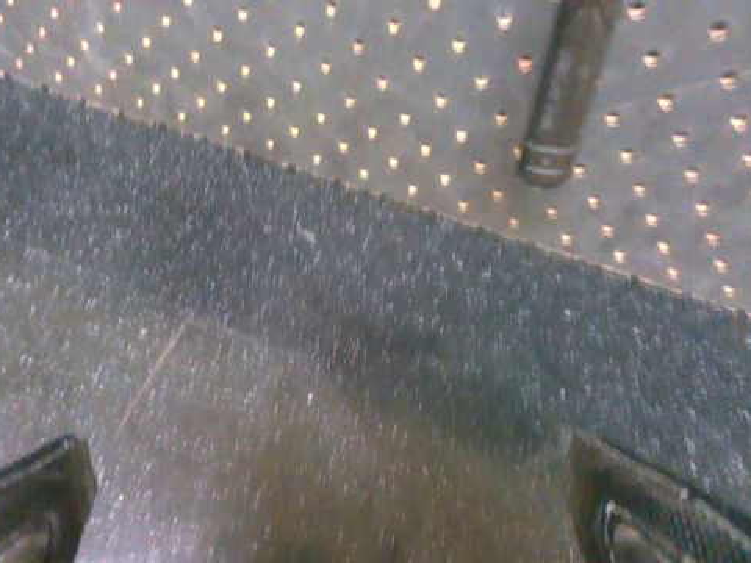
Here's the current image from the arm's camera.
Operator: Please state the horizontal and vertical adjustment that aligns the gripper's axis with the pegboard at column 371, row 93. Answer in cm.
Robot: 1.5 centimeters to the right, 4.2 centimeters up
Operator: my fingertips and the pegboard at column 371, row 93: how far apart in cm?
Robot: roughly 17.1 centimeters
